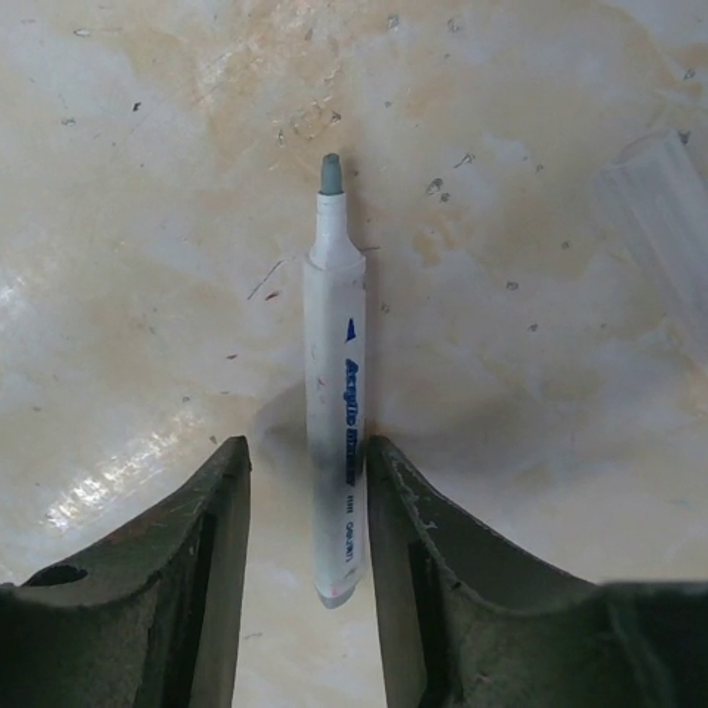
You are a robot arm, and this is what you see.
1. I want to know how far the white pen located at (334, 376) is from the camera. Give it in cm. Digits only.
13.4
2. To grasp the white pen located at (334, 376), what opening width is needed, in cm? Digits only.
1.2
